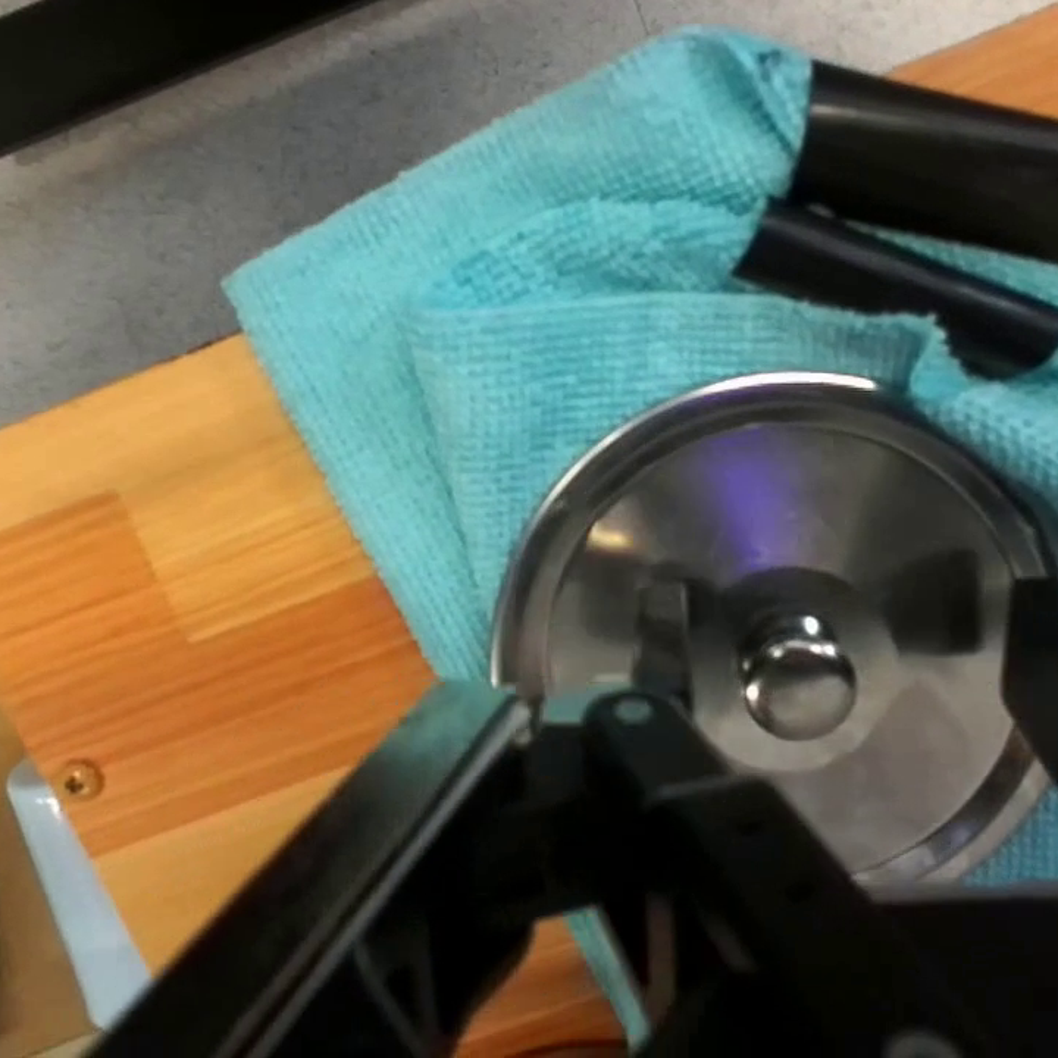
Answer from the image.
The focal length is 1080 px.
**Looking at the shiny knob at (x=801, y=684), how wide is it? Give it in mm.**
18

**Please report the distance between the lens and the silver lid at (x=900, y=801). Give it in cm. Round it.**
19

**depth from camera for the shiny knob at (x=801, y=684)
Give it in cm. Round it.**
18

